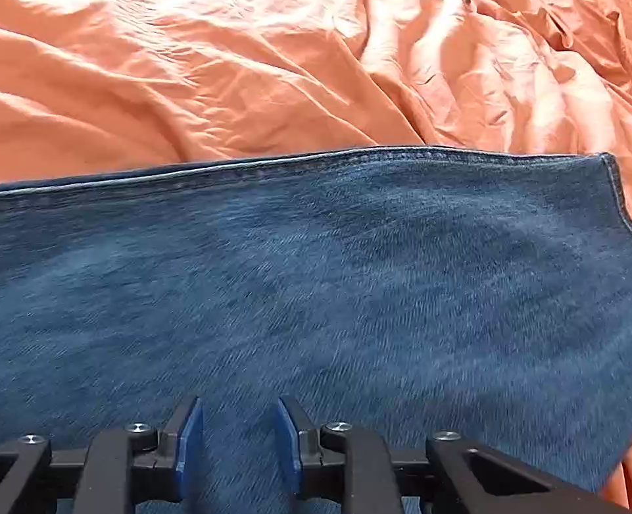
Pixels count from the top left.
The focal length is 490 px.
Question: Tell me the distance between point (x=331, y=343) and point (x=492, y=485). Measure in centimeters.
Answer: Approximately 11.6 centimeters

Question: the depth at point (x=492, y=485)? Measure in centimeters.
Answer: Approximately 8.4 centimeters

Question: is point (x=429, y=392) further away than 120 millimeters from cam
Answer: Yes

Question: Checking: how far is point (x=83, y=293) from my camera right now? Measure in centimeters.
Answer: Approximately 17.1 centimeters

